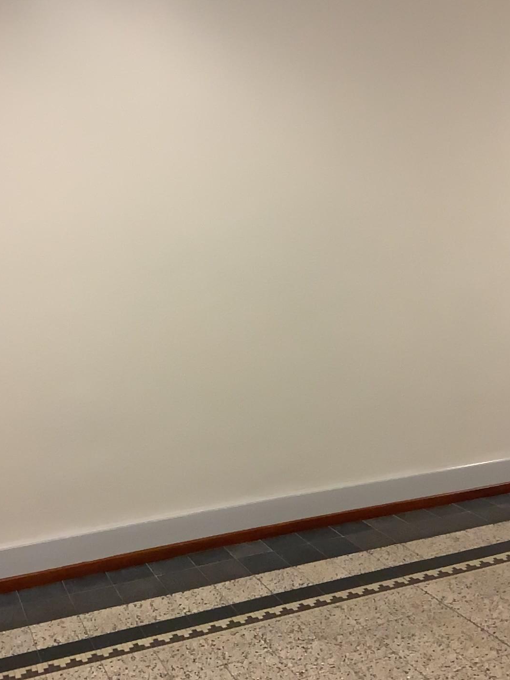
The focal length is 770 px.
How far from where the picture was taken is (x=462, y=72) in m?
4.23

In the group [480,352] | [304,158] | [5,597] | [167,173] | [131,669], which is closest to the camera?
[131,669]

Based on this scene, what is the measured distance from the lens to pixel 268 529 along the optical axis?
3978mm

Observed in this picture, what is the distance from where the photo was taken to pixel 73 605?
3.24 meters

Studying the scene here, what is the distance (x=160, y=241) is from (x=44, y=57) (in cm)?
95

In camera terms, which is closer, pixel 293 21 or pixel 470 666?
pixel 470 666

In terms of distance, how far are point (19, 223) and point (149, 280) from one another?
65 cm

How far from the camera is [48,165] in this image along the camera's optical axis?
3.35 m

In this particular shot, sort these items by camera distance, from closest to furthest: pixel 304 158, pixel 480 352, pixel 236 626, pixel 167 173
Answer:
1. pixel 236 626
2. pixel 167 173
3. pixel 304 158
4. pixel 480 352

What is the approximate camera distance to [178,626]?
10.0ft

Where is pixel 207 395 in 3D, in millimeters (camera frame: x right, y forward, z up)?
(-238, 3810, -278)

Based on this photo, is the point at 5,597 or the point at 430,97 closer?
the point at 5,597

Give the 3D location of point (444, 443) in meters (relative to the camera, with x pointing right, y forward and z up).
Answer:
(1.09, 4.44, -0.59)

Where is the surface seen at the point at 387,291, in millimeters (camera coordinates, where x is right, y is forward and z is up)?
(716, 4171, 262)

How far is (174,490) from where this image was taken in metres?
3.79

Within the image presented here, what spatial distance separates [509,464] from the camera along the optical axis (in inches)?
182

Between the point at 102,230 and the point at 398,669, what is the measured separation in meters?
2.18

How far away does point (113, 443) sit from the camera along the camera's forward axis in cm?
362

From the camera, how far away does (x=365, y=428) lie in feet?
13.8

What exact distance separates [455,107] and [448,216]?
0.59 meters

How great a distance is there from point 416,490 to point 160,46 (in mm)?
2713

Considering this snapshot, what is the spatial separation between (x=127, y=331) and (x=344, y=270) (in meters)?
1.20

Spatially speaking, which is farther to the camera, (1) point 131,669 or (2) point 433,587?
(2) point 433,587
